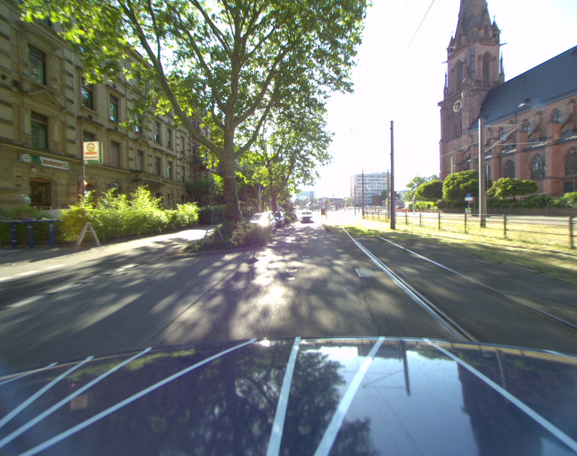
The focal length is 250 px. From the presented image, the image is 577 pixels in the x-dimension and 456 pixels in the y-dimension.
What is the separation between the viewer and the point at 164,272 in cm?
692

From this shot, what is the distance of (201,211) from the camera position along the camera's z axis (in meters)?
24.5

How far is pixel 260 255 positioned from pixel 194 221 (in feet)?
46.5

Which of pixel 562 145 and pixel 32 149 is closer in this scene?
pixel 32 149

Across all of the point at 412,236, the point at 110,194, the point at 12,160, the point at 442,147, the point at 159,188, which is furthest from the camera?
the point at 442,147

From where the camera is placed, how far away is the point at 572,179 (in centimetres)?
3838

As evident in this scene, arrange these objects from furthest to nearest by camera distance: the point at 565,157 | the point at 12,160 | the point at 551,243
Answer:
the point at 565,157
the point at 12,160
the point at 551,243

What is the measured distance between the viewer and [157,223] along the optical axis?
1647cm

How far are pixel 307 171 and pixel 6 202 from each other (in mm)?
23094

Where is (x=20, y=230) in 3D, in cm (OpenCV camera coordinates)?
(-1159, 5, 1129)

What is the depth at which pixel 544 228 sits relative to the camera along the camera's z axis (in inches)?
423

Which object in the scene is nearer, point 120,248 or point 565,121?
point 120,248

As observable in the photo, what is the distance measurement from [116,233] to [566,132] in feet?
206

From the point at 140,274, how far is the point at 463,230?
1191cm

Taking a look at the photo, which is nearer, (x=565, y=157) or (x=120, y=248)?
(x=120, y=248)

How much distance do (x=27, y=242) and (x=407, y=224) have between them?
18.5 metres

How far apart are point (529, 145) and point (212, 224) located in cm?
5802

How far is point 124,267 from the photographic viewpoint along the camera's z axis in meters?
7.59

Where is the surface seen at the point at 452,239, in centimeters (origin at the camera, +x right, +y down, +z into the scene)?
(546, 38, 806)

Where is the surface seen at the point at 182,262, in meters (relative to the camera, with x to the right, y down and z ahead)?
(-3.35, 1.07, 8.12)

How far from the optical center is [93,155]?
38.9 ft

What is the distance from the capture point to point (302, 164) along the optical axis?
1263 inches

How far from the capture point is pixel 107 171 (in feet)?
65.2
